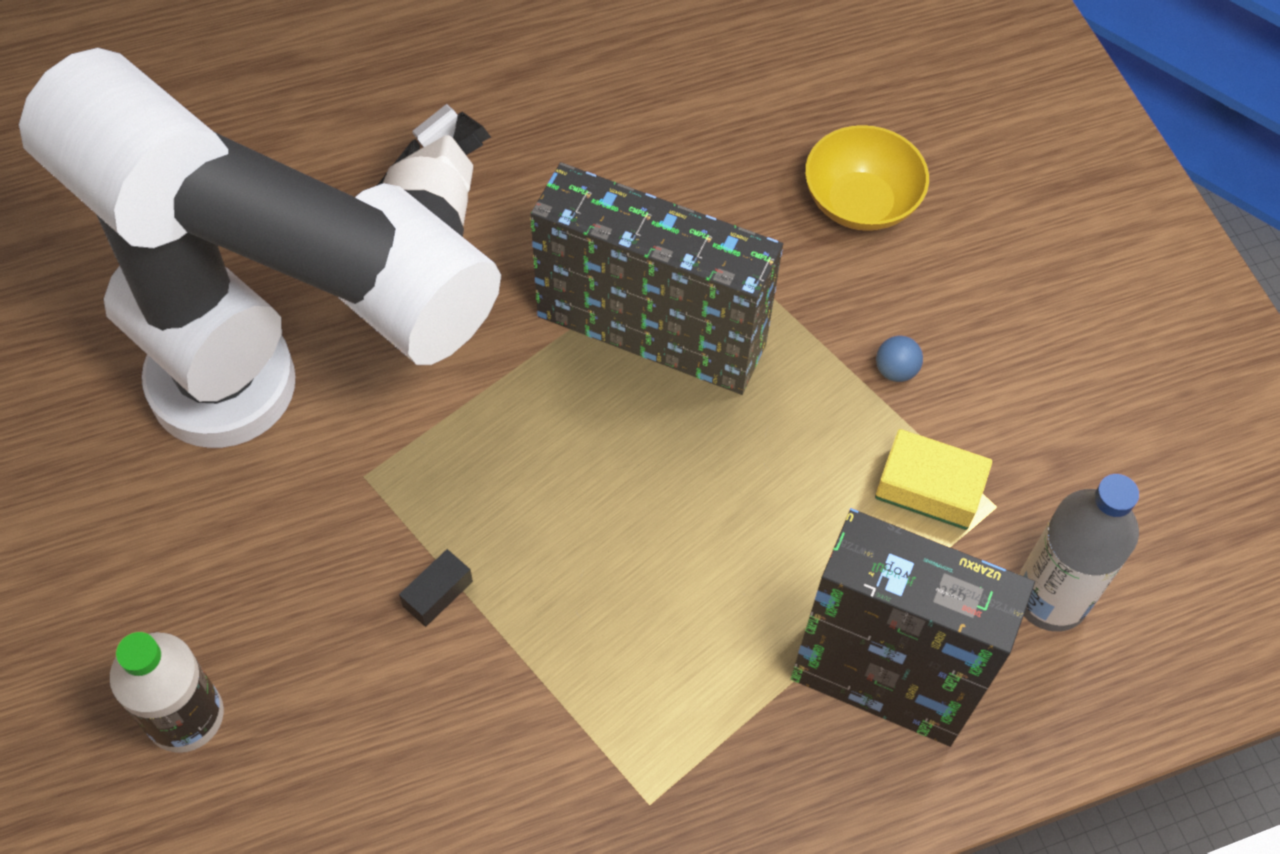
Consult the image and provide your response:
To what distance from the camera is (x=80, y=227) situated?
1.525m

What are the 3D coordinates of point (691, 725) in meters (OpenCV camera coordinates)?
(0.043, 0.247, 1.296)

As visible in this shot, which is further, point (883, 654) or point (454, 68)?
point (454, 68)

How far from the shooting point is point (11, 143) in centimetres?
157.2

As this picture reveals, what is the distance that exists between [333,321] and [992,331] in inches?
24.53

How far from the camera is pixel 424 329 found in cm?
121.2

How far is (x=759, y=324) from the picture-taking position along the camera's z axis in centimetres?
137.6

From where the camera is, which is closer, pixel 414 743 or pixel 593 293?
pixel 414 743

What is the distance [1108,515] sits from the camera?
3.896 ft

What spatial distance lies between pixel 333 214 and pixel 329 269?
42 mm

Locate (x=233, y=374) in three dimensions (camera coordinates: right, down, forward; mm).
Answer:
(-347, -45, 1339)

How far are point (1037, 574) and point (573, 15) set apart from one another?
78.3 cm

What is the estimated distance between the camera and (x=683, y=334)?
4.592 feet

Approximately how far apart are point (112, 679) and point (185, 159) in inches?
15.68

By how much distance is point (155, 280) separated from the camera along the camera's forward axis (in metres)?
1.224

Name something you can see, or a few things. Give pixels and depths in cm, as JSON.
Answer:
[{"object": "bottle", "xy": [1081, 553], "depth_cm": 121.6}, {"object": "block", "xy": [436, 126], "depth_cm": 143.4}]

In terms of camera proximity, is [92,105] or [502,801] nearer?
[92,105]

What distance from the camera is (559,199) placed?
1.346 metres
